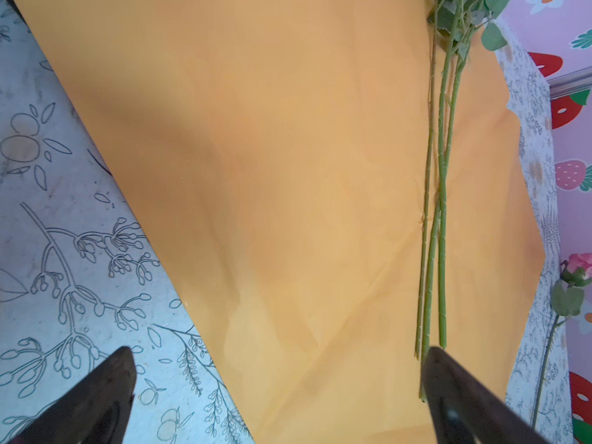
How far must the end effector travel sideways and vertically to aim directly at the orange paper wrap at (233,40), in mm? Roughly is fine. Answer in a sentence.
The horizontal and vertical correction to target the orange paper wrap is 28mm to the left and 86mm up.
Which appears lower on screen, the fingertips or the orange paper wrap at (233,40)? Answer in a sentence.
The fingertips are lower in the picture.
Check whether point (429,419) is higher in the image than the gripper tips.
No.
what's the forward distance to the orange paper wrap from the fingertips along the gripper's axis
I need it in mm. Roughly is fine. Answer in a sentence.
In the gripper's forward direction, the gap from the tips to the orange paper wrap measures 145mm.
